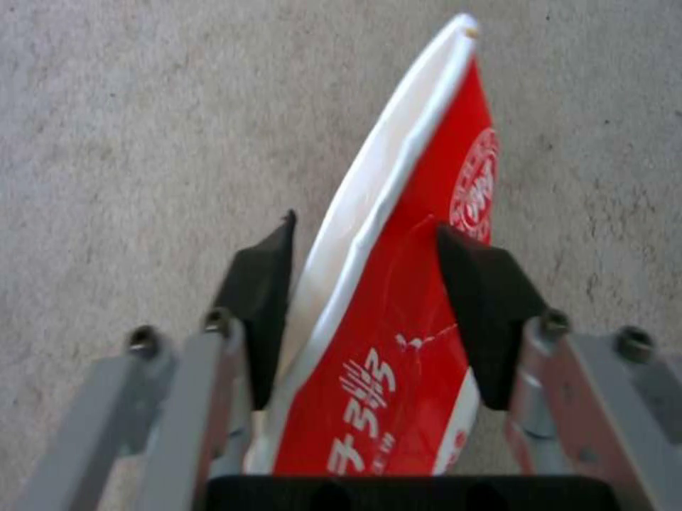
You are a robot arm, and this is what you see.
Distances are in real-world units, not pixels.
What's the spatial distance between the spot at pixel (262, 380) and the spot at pixel (227, 155)?
Around 11.7 cm.
How far back from the lens is the spot at pixel (582, 389)?
Around 6.9 cm.
Is the spot at pixel (265, 373) farther from the camera than the spot at pixel (352, 99)? Answer yes or no.
No.
Identify whichever of the spot at pixel (271, 289) and the spot at pixel (227, 155) lies farther from the camera.
The spot at pixel (227, 155).
When you look at this photo, can you tell me which of the two, the spot at pixel (262, 380) or the spot at pixel (650, 122), is positioned farther away from the camera that took it?
The spot at pixel (650, 122).
So how far is the spot at pixel (582, 389) from the spot at pixel (352, 99)?
Around 15.3 cm.
